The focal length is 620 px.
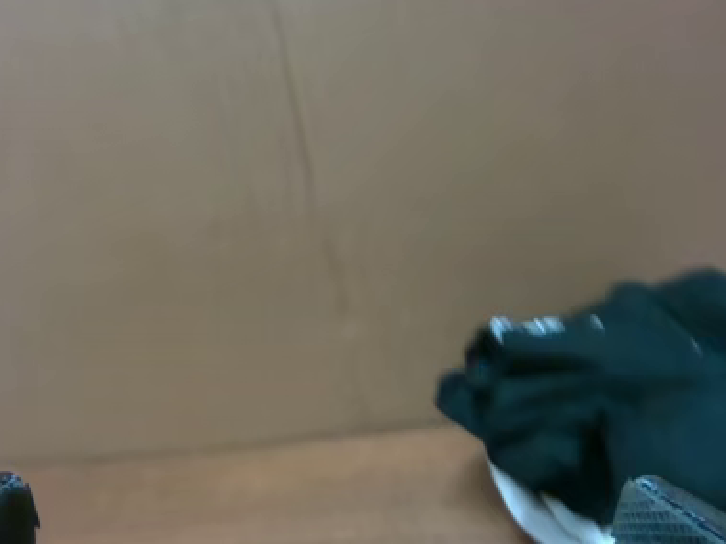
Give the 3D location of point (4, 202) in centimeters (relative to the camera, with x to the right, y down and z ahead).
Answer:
(-35.7, -7.0, 59.6)

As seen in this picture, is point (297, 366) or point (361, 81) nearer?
point (361, 81)

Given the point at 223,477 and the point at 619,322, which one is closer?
the point at 619,322

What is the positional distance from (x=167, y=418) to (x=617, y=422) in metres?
0.491

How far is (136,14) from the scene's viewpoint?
1.706 feet

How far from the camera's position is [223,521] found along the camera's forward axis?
0.553 m

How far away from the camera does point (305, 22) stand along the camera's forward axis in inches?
20.19

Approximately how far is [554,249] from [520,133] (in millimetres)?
111

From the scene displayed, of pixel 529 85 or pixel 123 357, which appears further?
pixel 123 357

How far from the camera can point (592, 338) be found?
0.408 m

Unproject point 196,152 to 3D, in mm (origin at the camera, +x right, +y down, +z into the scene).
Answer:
(-153, -110, 563)

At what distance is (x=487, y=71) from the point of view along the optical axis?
51.9 centimetres

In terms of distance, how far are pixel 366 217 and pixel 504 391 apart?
237 mm

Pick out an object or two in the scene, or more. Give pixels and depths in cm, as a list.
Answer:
- brown cardboard wall (196, 188): 57.5 cm

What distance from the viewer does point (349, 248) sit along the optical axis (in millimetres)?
586

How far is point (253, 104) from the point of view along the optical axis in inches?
21.34

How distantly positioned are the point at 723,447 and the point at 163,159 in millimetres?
481

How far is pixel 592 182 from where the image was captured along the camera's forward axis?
21.55 inches
